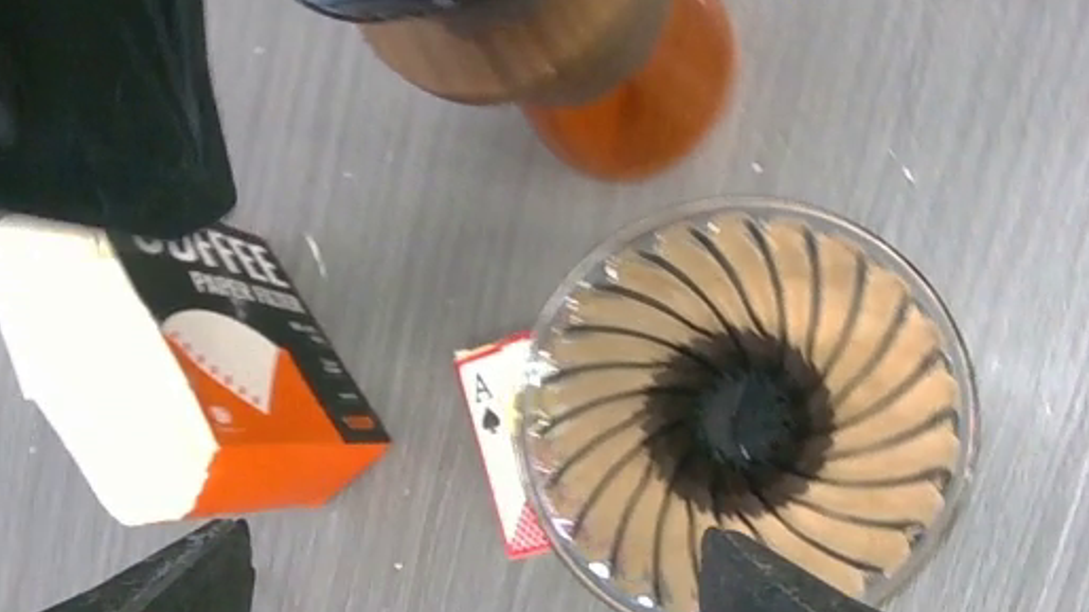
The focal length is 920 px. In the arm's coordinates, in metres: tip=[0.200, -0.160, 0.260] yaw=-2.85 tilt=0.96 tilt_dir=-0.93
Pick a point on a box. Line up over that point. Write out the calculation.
Box: pixel (179, 369)
Going straight down, the gripper lands at: (685, 493)
Gap right in the picture ~ -0.177 m
Gap up in the picture ~ 0.041 m
Picture right, in the arm's axes = (cos(yaw), sin(yaw)) = (cos(-2.85), sin(-2.85)) = (-0.958, -0.287)
Picture up, in the arm's axes = (-sin(yaw), cos(yaw)) = (0.287, -0.958)
Move = gap right * picture right + gap up * picture up = -0.177 * (-0.958, -0.287) + 0.041 * (0.287, -0.958) = (0.181, 0.012) m
New position = tip + move = (0.200, -0.160) + (0.181, 0.012) = (0.381, -0.148) m
Distance to move = sqrt(0.181**2 + 0.012**2) = 0.181 m
Lined up before the move (within 0.02 m)? 0.181 >= 0.02, so no
